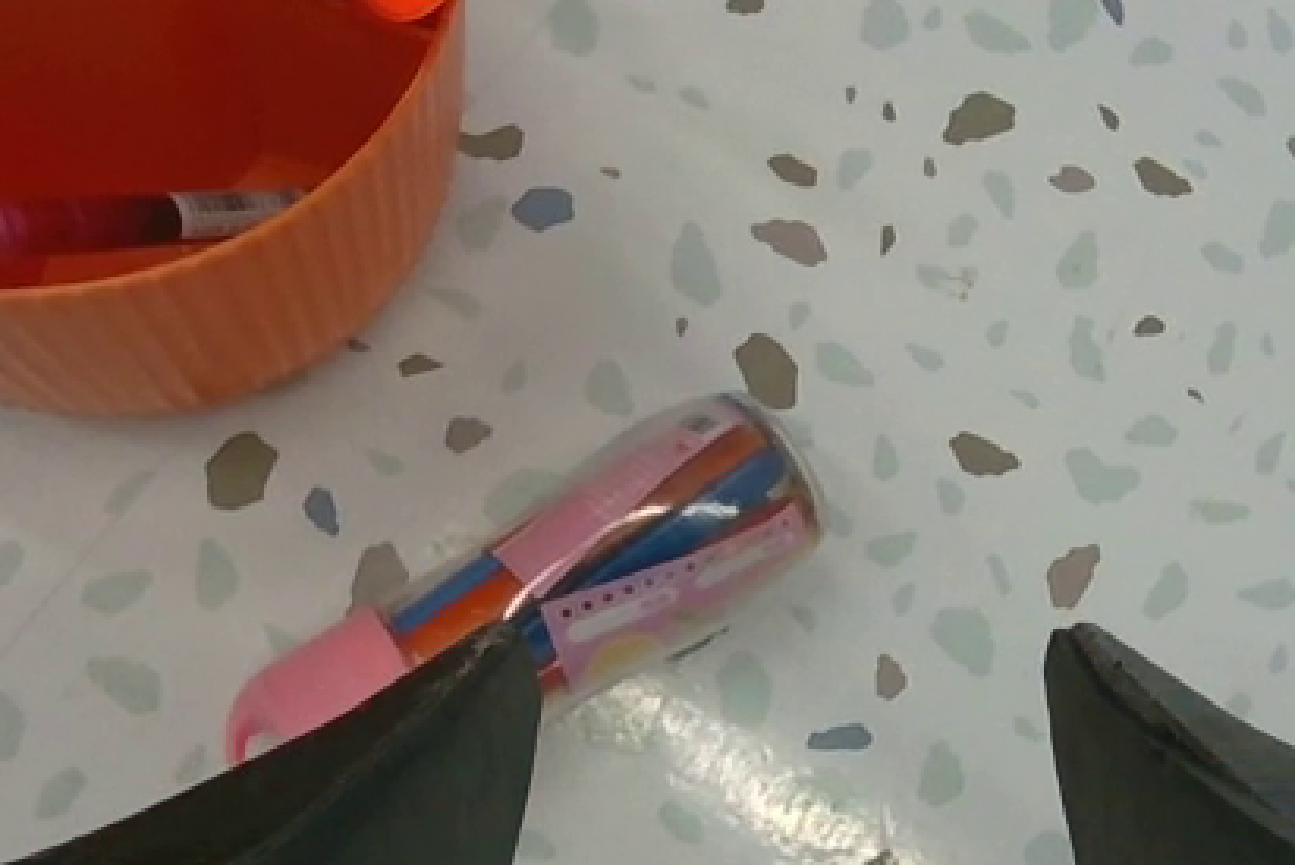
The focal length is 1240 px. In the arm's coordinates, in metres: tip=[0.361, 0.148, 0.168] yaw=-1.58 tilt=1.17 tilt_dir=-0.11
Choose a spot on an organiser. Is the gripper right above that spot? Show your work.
Organiser: pixel (14, 11)
Where the gripper would land: (634, 754)
Offset right in the image ≈ -0.114 m
Offset up in the image ≈ 0.100 m
Image right, in the arm's axes = (cos(yaw), sin(yaw)) = (cos(-1.58), sin(-1.58)) = (-0.009, -1.000)
Image up, in the arm's axes = (-sin(yaw), cos(yaw)) = (1.000, -0.009)
Move = offset right · image right + offset up · image up = -0.114 · (-0.009, -1.000) + 0.100 · (1.000, -0.009) = (0.101, 0.113) m
New position = tip + move = (0.361, 0.148) + (0.101, 0.113) = (0.462, 0.261) m
Length of the move = √(0.101² + 0.113²) = 0.152 m
Lined up (within 0.02 m)? 0.152 ≥ 0.02, so no
